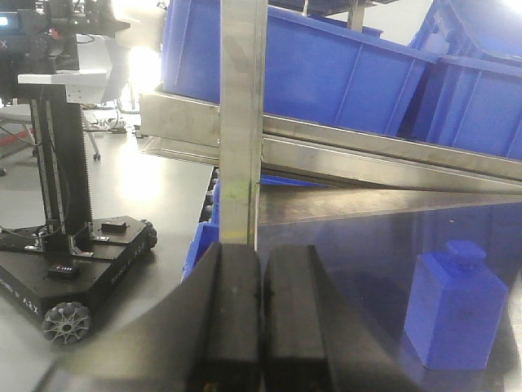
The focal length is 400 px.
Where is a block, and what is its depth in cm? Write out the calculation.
Position in the image: (453, 307)
Endpoints: (444, 369), (469, 241)
Size in the image = sqrt((469 - 444)**2 + (369 - 241)**2) = 130 px
True size ~ 9.0 cm
Distance from the camera = focal length * true size / size in the image = 400 * 9.0 / 130 = 27.7 cm
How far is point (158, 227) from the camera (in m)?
2.134
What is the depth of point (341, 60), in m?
0.682
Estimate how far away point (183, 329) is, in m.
0.073
